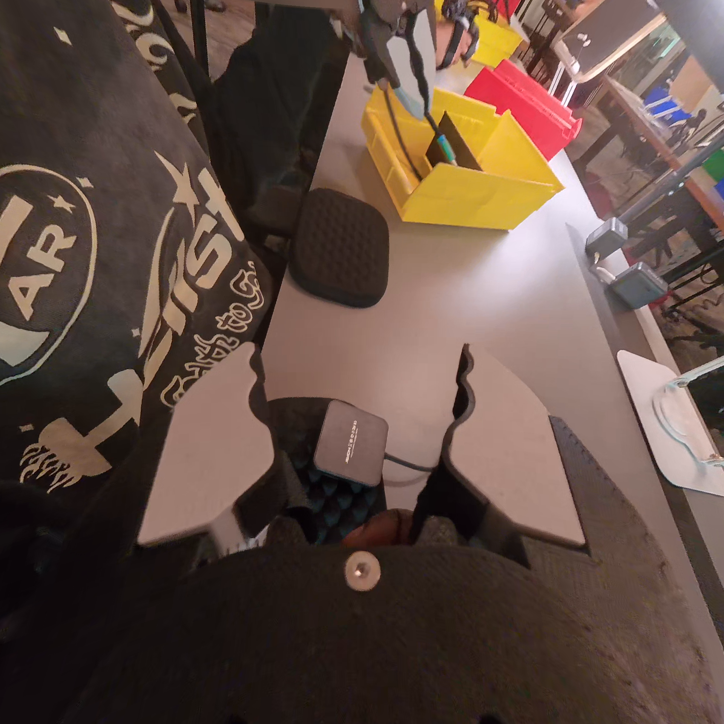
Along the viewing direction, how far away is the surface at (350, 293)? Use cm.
About 35.5 cm
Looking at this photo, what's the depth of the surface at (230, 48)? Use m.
About 1.904 m
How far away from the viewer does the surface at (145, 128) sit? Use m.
About 0.223 m
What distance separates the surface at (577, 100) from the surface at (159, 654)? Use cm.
About 521.6 cm
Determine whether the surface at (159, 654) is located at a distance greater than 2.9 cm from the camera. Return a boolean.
True
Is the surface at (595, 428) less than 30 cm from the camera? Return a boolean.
False
